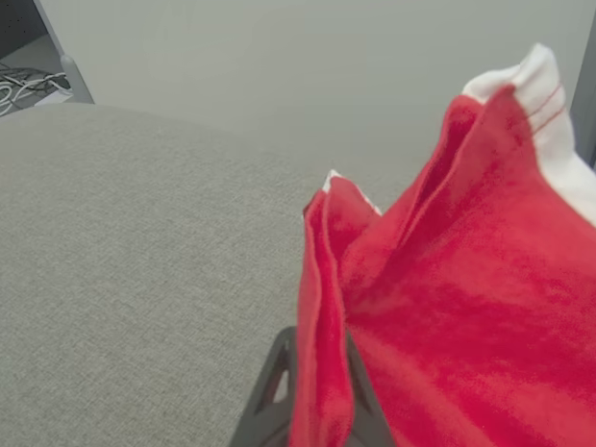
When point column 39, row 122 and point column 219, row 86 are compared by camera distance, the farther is point column 219, row 86.
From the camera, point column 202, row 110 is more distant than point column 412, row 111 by 9.7 inches.
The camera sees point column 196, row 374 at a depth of 8.3 inches.
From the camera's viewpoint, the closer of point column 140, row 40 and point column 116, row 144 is point column 116, row 144.
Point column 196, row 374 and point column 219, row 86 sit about 26.7 inches from each other.
